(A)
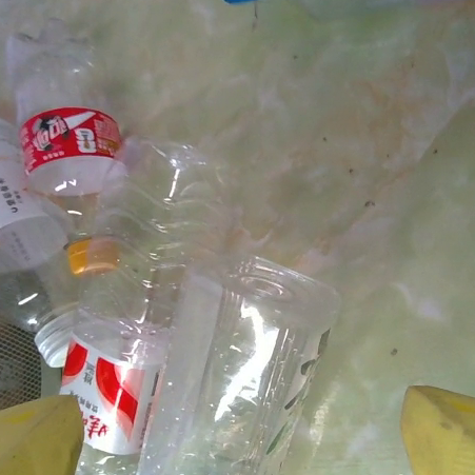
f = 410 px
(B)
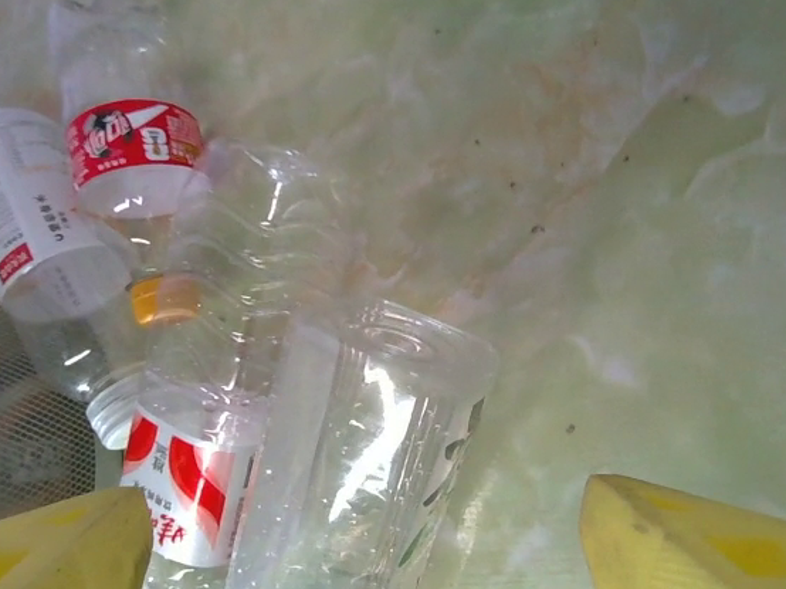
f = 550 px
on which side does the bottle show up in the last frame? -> Left
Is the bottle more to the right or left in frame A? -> Left
